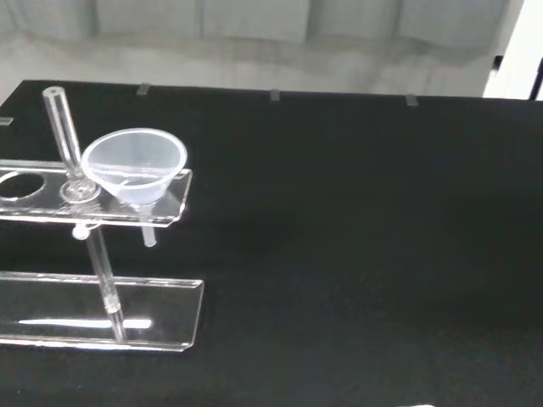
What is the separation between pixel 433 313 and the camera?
62.3 centimetres

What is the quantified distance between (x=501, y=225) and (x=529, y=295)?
5.16 inches

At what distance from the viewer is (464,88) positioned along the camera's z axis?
132.4cm

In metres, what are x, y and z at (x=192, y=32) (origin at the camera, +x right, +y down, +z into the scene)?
(-0.192, -0.405, 1.227)

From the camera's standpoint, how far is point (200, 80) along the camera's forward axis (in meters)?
1.341

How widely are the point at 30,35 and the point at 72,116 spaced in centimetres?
47.5

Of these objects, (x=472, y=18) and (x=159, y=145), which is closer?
(x=159, y=145)

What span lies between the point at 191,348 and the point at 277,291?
0.126 metres

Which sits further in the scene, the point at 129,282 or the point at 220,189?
the point at 220,189

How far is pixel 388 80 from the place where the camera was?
1.321 meters

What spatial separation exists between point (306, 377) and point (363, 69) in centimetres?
93.4

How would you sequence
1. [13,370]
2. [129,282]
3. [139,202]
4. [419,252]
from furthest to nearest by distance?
1. [419,252]
2. [129,282]
3. [13,370]
4. [139,202]

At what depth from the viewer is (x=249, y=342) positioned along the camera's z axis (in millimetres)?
580

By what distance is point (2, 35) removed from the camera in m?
1.269

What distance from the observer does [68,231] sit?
0.707 m

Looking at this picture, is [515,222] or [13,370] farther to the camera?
[515,222]

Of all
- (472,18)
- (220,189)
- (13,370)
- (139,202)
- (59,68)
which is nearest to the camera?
(139,202)

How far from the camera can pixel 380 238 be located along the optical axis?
719 millimetres

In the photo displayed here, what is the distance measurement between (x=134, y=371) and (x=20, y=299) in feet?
0.579

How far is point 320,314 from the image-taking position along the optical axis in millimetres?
614

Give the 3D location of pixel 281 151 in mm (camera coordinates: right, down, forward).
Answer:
(13, -90, 876)

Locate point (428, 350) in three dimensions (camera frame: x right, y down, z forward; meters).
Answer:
(0.172, 0.163, 0.582)

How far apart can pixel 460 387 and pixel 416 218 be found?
26.9 cm
